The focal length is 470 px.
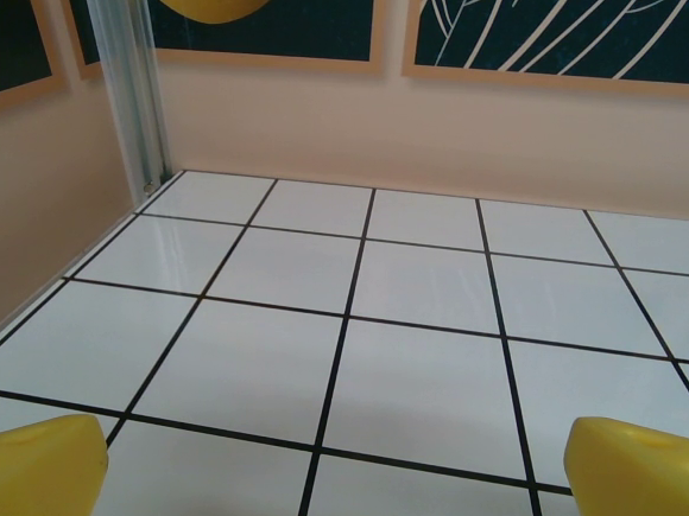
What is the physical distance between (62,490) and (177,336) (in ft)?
0.685

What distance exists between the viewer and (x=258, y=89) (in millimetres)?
463

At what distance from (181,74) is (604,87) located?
394mm

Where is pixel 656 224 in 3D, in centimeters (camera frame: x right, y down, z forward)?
(28.1, -3.0, 42.9)

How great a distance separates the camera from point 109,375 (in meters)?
0.252

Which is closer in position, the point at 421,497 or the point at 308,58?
the point at 421,497

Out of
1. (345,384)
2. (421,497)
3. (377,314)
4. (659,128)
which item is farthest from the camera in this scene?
(659,128)

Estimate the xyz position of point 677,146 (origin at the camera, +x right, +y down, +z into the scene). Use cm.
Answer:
(30.1, -10.1, 43.3)

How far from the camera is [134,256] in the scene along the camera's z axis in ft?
1.150

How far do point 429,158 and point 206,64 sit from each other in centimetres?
23.8

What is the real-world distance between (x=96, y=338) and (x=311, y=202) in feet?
0.734

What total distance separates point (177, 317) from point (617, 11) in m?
0.417

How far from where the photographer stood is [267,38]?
440mm

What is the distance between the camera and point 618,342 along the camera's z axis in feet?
0.967

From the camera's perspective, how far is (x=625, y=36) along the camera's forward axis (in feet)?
1.307

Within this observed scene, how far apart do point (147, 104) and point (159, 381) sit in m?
0.322

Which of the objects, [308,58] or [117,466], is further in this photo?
[308,58]

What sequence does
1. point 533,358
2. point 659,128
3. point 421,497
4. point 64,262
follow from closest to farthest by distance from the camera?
1. point 421,497
2. point 533,358
3. point 64,262
4. point 659,128

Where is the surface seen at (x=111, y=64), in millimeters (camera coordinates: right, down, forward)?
(-214, -177, 424)

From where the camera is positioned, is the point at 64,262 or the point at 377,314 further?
the point at 64,262

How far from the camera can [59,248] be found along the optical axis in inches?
14.88

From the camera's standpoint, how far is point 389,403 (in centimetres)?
24.6

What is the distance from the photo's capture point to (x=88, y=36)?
410 millimetres
